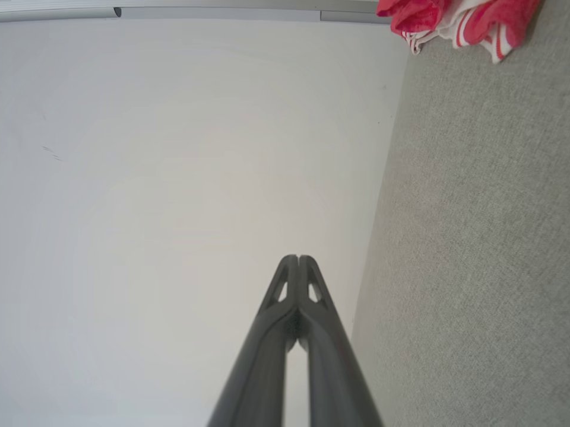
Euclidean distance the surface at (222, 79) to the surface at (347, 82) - 23.9 centimeters
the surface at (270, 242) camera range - 71.9 centimeters
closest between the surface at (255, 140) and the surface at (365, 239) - The surface at (255, 140)
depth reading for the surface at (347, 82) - 57.7 centimeters
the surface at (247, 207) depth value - 68.1 centimeters
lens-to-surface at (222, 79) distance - 57.9 centimeters
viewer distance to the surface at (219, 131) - 61.5 centimeters
